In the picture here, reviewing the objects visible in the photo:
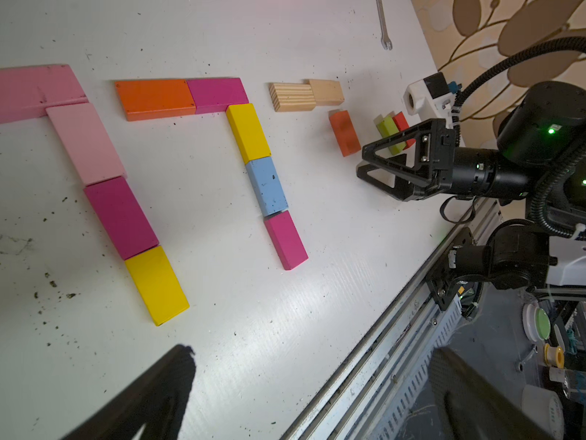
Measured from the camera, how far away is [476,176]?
275mm

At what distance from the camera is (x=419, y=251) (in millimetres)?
420

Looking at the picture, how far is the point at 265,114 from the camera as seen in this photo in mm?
312

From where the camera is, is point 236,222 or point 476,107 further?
point 476,107

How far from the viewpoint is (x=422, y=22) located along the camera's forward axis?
59.8 cm

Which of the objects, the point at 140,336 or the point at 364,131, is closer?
the point at 140,336

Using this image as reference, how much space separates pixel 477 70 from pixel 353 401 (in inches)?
27.82

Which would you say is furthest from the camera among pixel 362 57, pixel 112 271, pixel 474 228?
pixel 474 228

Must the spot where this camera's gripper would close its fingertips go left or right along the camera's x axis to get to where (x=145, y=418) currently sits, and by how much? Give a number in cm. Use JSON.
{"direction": "left", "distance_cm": 5.0}

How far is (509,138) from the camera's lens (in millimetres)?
244

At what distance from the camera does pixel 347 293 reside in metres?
0.33

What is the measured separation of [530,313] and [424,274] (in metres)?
0.41

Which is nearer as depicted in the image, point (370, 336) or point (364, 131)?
point (370, 336)

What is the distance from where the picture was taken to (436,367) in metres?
0.09

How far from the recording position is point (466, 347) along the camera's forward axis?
0.43 metres

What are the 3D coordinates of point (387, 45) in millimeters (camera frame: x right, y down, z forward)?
(190, -324, 471)

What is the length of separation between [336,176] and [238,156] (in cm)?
14.2

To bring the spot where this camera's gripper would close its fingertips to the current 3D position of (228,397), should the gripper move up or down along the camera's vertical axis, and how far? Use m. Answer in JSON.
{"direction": "down", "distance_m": 0.109}

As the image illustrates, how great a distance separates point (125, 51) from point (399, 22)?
52.7cm

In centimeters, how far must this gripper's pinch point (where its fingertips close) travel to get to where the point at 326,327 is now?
22.5

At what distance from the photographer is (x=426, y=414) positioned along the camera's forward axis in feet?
1.17

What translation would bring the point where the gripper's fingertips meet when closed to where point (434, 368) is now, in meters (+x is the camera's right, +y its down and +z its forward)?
(0.045, 0.002, -0.007)

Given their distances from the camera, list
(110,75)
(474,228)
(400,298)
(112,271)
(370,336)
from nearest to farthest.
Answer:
(112,271) < (110,75) < (370,336) < (400,298) < (474,228)

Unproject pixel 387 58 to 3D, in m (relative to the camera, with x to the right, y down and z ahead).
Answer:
(0.188, -0.297, 0.467)

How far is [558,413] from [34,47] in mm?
979

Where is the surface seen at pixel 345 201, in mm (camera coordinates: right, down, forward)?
(79, -26, 353)

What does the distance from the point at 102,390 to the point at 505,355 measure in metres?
0.70
